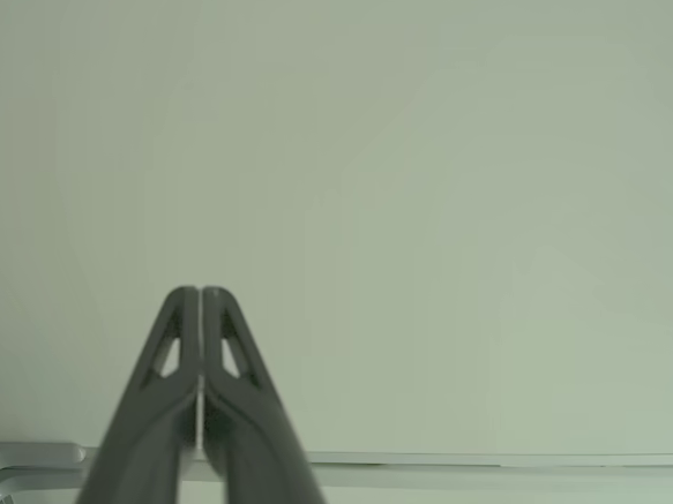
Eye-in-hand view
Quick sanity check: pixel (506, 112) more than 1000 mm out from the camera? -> no
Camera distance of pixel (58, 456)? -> 824 mm
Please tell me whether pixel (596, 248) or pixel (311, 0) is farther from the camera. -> pixel (596, 248)
